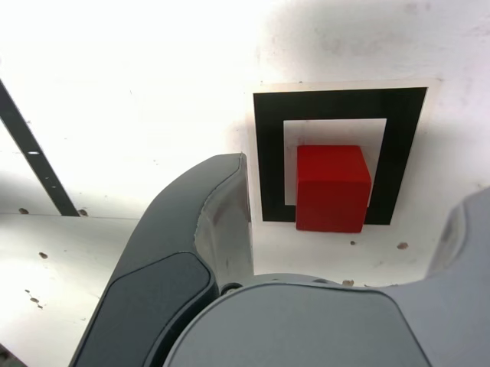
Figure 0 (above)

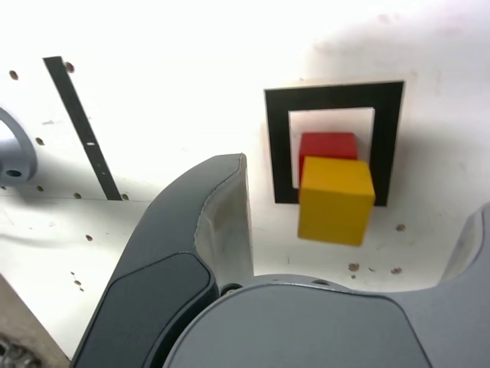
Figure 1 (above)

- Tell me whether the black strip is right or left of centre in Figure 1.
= left
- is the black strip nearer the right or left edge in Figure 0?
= left
